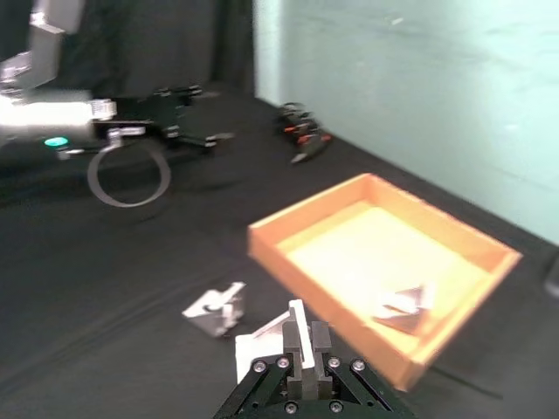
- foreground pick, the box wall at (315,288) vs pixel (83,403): pixel (83,403)
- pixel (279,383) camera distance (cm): 12.5
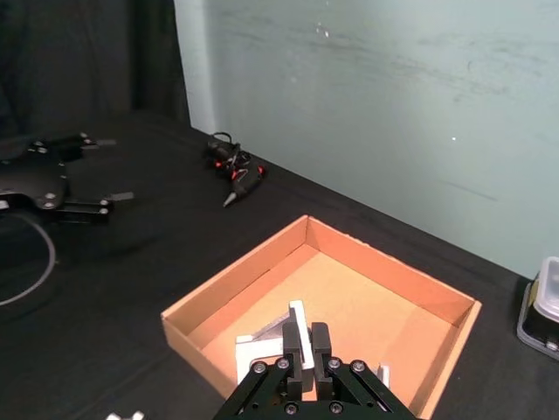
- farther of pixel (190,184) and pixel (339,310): pixel (190,184)
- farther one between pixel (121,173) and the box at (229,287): pixel (121,173)
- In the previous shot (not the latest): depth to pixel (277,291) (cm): 34.4
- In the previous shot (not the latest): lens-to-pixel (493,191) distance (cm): 74.2
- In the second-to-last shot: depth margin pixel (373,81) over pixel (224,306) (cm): 60.8
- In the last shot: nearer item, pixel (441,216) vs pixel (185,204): pixel (185,204)
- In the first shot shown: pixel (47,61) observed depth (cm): 31.5
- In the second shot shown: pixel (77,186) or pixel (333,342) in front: pixel (333,342)
